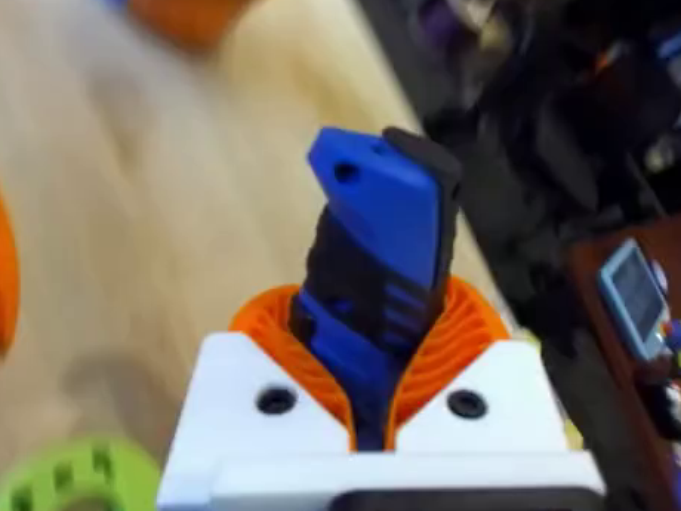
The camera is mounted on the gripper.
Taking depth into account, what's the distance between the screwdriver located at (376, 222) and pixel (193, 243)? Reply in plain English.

As the crow flies, the screwdriver located at (376, 222) to pixel (193, 243) is 26.8 cm.

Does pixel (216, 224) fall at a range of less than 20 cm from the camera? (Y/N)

N

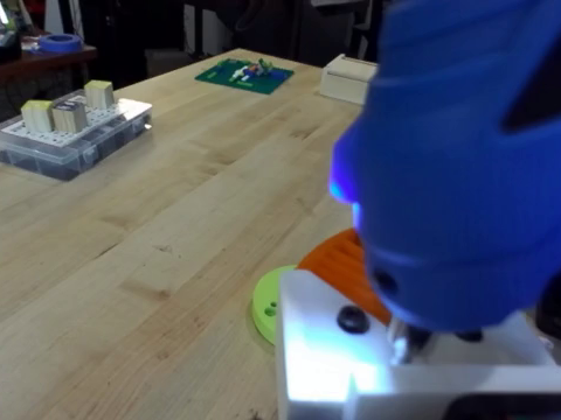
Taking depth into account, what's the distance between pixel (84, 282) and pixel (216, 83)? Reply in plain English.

As the crow flies, pixel (84, 282) to pixel (216, 83) is 55.0 cm.

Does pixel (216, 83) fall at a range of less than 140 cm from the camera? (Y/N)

Y

